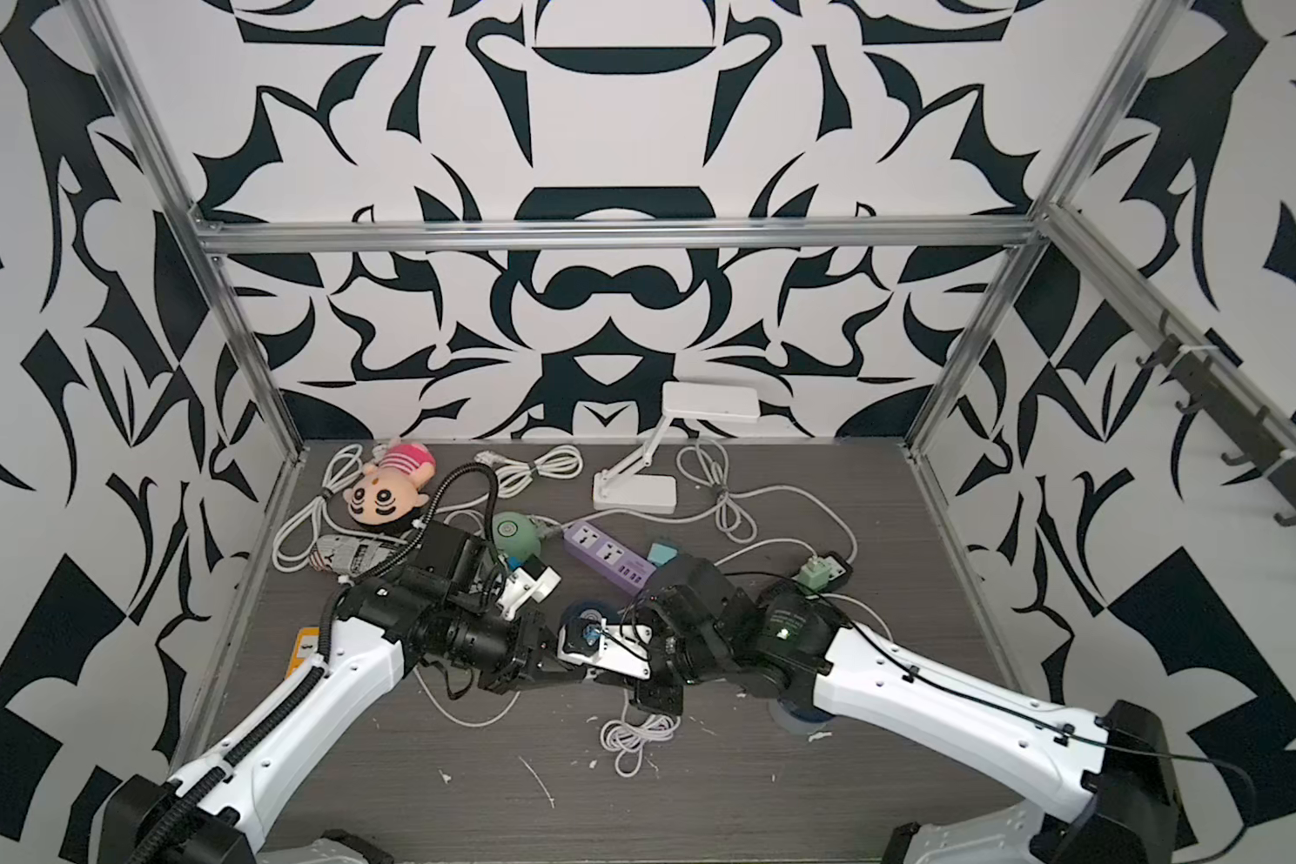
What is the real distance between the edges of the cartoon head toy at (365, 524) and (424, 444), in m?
0.175
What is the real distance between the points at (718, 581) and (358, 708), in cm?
31.2
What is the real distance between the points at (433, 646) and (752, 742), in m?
0.494
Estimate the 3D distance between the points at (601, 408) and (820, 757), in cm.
67.3
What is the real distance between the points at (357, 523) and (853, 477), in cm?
87.9
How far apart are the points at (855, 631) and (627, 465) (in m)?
0.607
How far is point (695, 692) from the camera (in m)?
0.929
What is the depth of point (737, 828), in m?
0.813
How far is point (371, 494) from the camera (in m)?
1.033
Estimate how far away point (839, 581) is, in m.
1.014
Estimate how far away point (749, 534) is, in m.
1.086
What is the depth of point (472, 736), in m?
0.886
